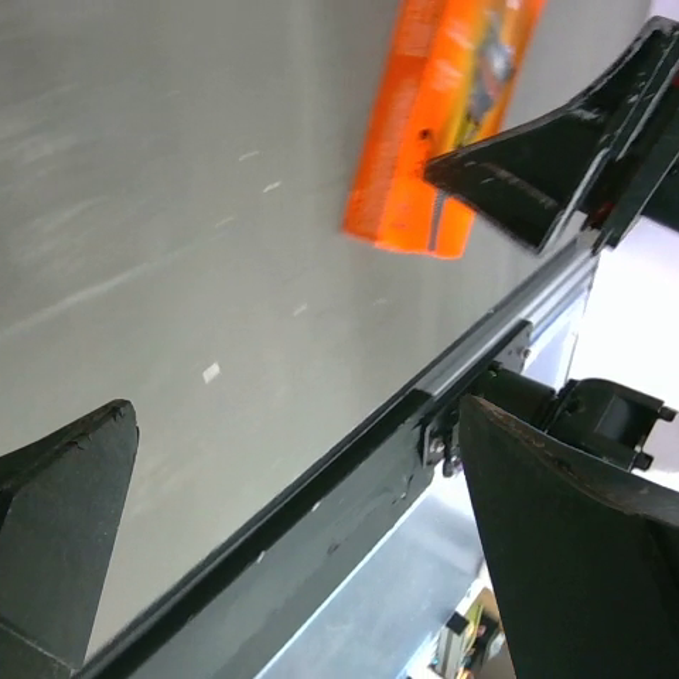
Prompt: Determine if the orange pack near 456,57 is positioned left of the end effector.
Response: Nope.

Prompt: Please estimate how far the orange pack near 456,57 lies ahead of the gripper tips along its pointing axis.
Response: Approx. 19.8 centimetres.

